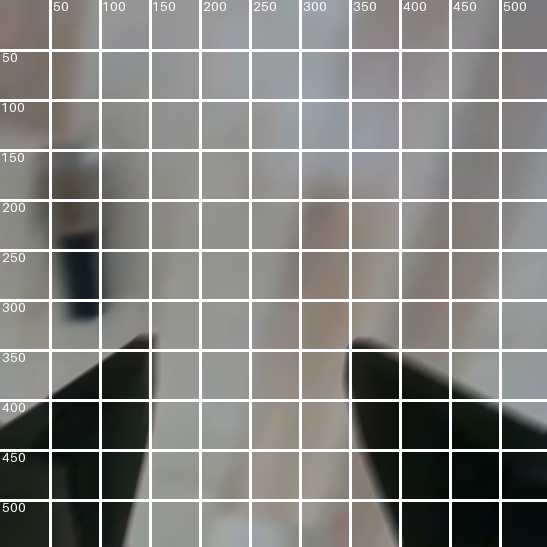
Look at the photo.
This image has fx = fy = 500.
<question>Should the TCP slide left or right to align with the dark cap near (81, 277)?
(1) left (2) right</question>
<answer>1</answer>
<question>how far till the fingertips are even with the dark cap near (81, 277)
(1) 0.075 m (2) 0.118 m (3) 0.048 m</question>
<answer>1</answer>
